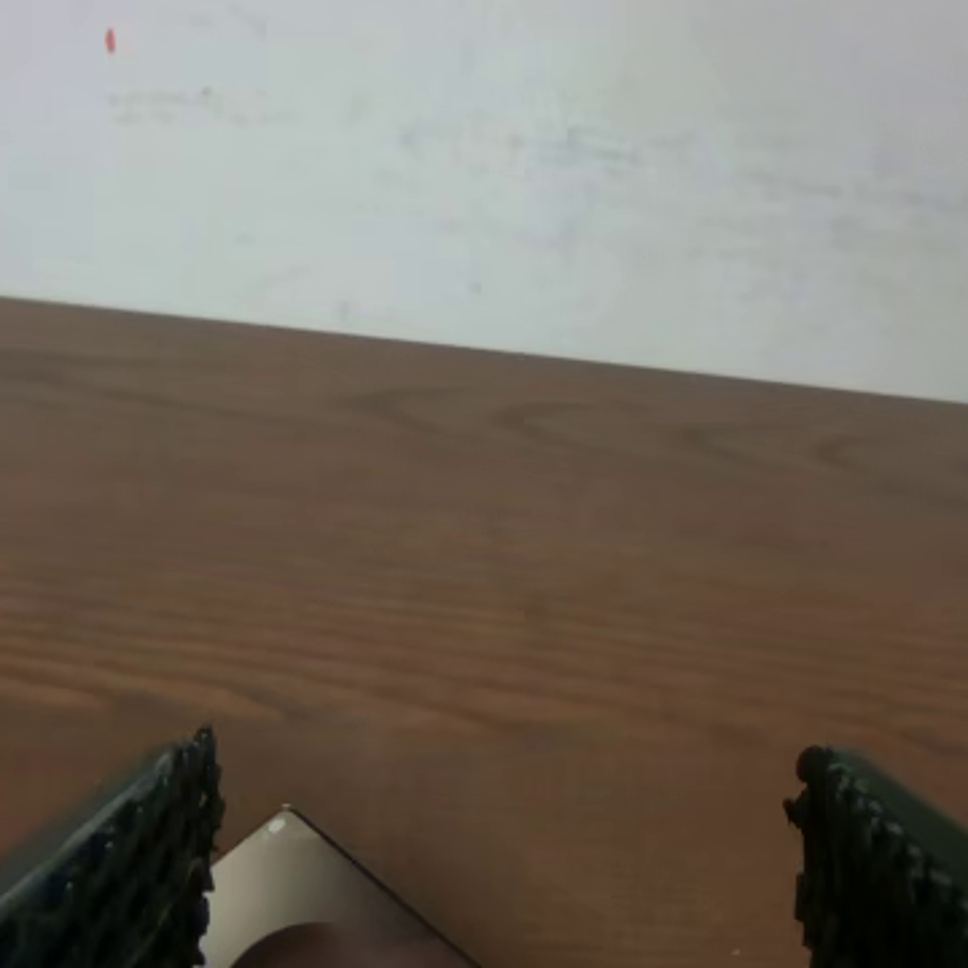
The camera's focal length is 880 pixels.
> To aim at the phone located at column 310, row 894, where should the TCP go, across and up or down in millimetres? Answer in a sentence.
Shift it 62 mm to the left and 140 mm down.
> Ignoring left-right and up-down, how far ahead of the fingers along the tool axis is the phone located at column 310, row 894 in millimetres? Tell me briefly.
Roughly 99 mm.
